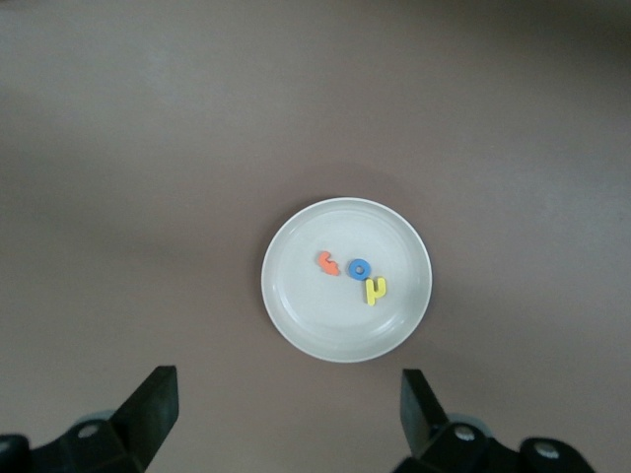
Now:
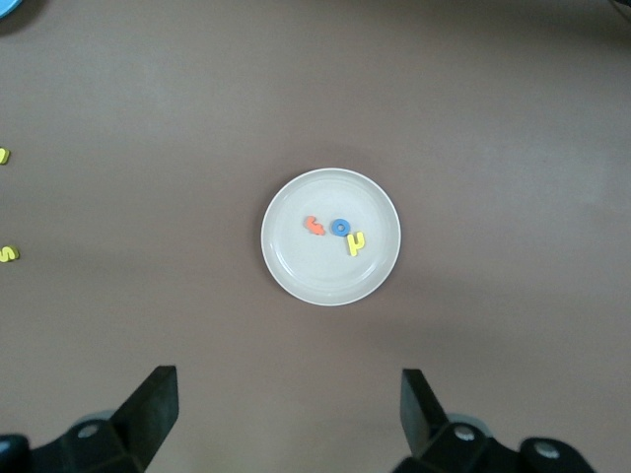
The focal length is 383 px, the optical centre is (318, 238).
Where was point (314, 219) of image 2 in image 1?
[328, 255]
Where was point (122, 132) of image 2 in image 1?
[116, 126]
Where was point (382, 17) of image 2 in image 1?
[441, 22]
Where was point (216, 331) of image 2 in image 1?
[197, 371]
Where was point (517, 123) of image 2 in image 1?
[592, 169]
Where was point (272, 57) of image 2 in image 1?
[302, 57]
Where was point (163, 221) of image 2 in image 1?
[150, 235]
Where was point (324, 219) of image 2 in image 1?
[341, 257]
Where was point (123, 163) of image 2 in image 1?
[113, 162]
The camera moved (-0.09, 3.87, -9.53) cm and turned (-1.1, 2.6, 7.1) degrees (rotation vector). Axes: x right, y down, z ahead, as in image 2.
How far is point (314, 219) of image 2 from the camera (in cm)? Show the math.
Match in image 1: (328, 255)
Lens distortion: small
Without the rotation = (328, 255) rotated by (1.1, -2.6, -7.1) degrees = (312, 247)
Disparity in y = 247 - 219 = 28 px
Pixels from centre = 247 - 238 = 9 px
Depth = (focal length · move down - pixels from centre · move ahead) / disparity = (383 · 3.87 - 9 · (-9.53)) / 28 = (1482.21 - (-85.77)) / 28 = 1567.98 / 28 = 56.0 cm
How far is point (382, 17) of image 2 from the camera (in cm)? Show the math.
Match in image 1: (441, 22)
Lens distortion: small
Without the rotation = (441, 22) rotated by (1.1, -2.6, -7.1) degrees = (396, 2)
Disparity in y = 2 - 17 = -15 px
Pixels from centre = 2 - 238 = -236 px
Depth = (focal length · move down - pixels from centre · move ahead) / disparity = (383 · 3.87 - (-236) · (-9.53)) / (-15) = (1482.21 - 2249.08) / (-15) = -766.87 / (-15) = 51.1 cm
